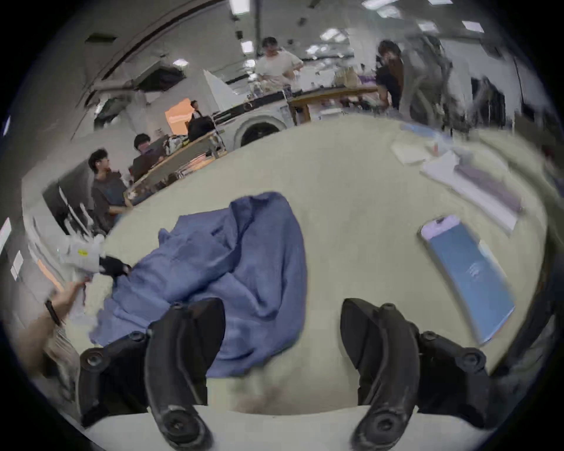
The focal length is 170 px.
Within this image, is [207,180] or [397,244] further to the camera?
[207,180]

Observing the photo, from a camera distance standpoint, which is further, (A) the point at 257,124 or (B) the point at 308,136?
(A) the point at 257,124

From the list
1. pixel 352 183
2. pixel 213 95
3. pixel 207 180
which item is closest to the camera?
pixel 352 183

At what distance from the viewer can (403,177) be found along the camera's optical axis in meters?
0.233

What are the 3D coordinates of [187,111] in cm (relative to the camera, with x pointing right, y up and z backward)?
(-326.8, 397.7, -431.5)

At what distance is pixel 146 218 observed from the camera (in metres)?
0.591

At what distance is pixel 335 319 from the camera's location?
127 millimetres

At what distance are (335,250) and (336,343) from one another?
0.325 ft

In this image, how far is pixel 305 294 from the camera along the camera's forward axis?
15.3 cm

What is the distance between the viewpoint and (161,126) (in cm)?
424.8

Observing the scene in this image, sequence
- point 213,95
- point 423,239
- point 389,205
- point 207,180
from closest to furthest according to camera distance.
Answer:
point 423,239 → point 389,205 → point 207,180 → point 213,95

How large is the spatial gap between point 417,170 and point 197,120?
136.8 cm

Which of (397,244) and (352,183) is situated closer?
(397,244)

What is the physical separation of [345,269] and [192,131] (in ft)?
4.487

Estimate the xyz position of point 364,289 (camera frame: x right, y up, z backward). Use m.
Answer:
(0.077, -0.059, -0.137)

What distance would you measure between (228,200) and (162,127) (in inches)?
263.11

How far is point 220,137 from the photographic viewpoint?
1134 millimetres

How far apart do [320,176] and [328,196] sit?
0.077 m

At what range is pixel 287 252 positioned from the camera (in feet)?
0.615

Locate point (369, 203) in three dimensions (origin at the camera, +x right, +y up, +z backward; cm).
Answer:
(12.4, 3.2, -21.6)

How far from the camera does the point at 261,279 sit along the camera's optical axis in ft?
0.556

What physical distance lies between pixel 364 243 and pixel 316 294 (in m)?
0.078

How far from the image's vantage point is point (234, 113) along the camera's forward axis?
3.424 feet
